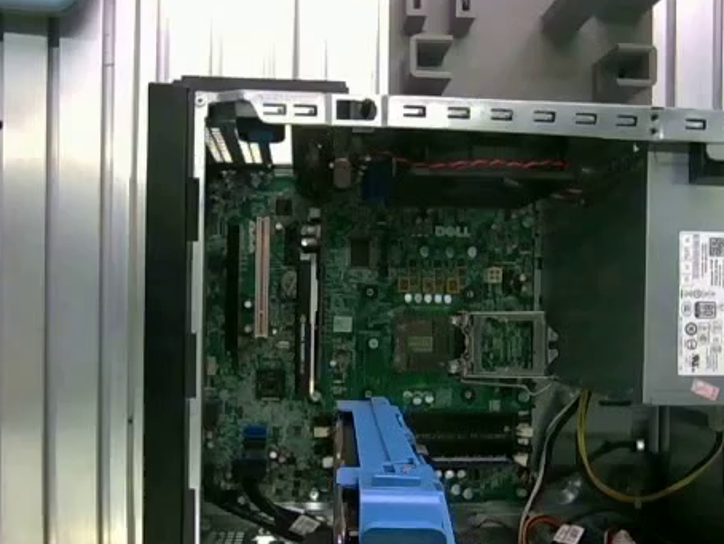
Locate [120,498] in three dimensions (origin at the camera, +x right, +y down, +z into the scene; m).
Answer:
(-0.181, 0.170, 0.458)

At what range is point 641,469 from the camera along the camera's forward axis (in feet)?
1.59

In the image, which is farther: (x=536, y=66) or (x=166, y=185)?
(x=536, y=66)

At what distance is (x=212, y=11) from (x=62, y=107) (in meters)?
0.13

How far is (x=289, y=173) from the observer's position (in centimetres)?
46.6

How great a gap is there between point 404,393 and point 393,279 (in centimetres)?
8.4

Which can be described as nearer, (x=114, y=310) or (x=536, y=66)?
(x=114, y=310)

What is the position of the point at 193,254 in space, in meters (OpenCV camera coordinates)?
(-0.082, -0.008, 0.308)

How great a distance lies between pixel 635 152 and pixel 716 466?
0.22m

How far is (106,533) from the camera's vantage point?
0.46 m

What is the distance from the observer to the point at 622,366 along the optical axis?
1.178 ft

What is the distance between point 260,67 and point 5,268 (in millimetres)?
243

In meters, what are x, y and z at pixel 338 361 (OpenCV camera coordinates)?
(-0.017, 0.066, 0.462)

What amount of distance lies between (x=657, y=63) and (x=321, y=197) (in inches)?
11.59

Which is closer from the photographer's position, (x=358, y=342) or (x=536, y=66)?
(x=358, y=342)

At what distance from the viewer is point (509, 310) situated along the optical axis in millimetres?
476

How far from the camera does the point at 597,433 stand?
48.7 centimetres

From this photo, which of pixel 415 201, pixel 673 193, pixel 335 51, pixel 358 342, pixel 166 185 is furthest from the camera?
pixel 335 51

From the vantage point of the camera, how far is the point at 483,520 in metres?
0.47

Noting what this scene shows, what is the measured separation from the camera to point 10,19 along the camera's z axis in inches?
18.70

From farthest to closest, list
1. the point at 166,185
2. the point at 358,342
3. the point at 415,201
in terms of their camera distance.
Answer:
the point at 358,342 → the point at 415,201 → the point at 166,185

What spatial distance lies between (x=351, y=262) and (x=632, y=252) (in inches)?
7.62

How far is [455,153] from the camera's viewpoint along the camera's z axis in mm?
335
